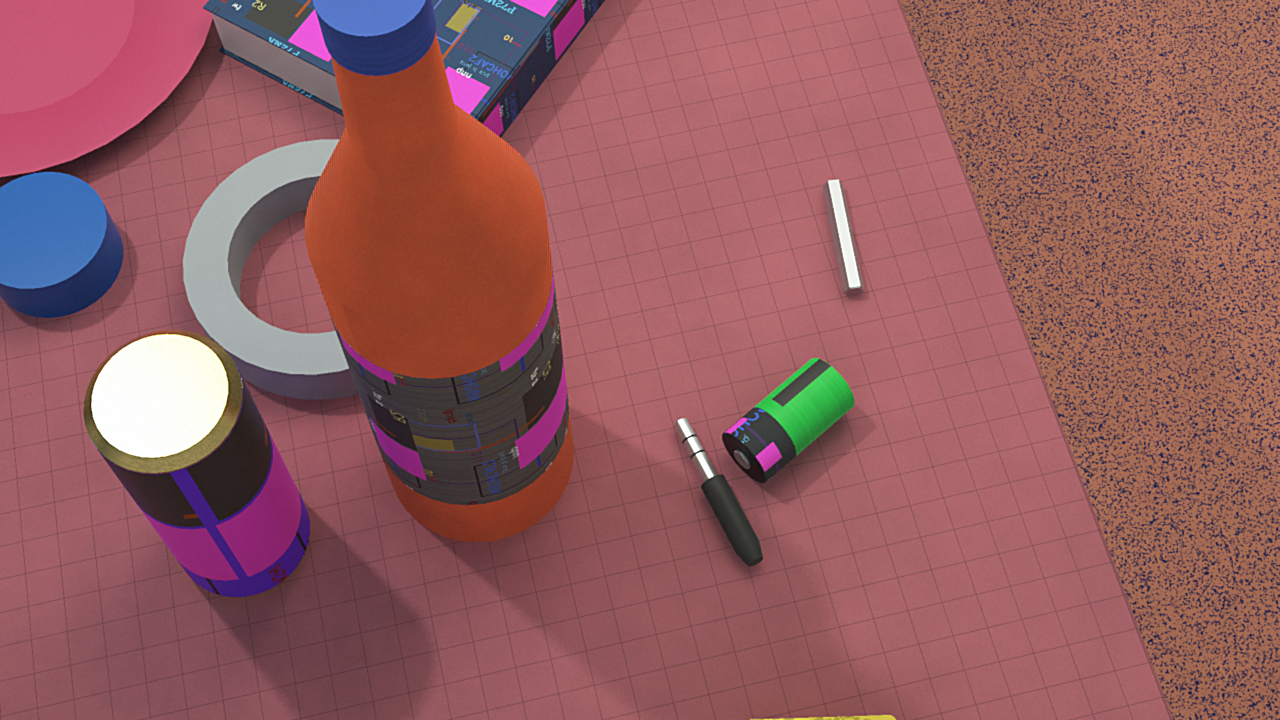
The distance between the lens and the plug near x=721, y=499 is 70 centimetres.
The distance between the lens and the bottle near x=439, y=283 is 53 centimetres.
The distance between the lens and the battery near x=788, y=420 is 70 centimetres.
The distance between the lens and the cylinder near x=55, y=245 is 74 centimetres.
The distance between the lens and the surface at x=430, y=157 is 50 centimetres.
The distance between the lens and the surface at x=637, y=220 is 77 centimetres.
